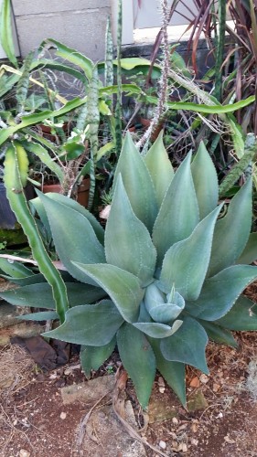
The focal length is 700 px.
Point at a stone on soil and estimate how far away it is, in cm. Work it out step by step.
Location: (88, 390)
Edges: (62, 398), (114, 382)
Span in the image = √((114 − 62)² + (398 − 382)²) = 54 px
Physical span ≈ 20.2 cm
Distance from the camera = focal length × physical span / span in the image = 700 × 20.2 / 54 = 261.9 cm
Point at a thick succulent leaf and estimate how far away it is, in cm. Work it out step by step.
Location: (176, 211)
Edges: (160, 263), (190, 154)
Span in the image = √((190 − 160)² + (263 − 154)²) = 113 px
Physical span ≈ 39.1 cm
Distance from the camera = focal length × physical span / span in the image = 700 × 39.1 / 113 = 242.2 cm
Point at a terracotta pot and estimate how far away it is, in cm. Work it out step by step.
Location: (80, 191)
Edges: (43, 187), (89, 192)
Span in the image = √((89 − 43)² + (192 − 187)²) = 46 px
Physical span ≈ 19.3 cm
Distance from the camera = focal length × physical span / span in the image = 700 × 19.3 / 46 = 293.7 cm
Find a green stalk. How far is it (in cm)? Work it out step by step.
Location: (32, 228)
Edges: (6, 151), (63, 321)
Span in the image = √((63 − 6)² + (321 − 151)²) = 179 px
Physical span ≈ 64.6 cm
Distance from the camera = focal length × physical span / span in the image = 700 × 64.6 / 179 = 252.6 cm
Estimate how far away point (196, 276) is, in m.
2.294
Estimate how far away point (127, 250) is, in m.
2.390
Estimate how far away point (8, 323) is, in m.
2.854
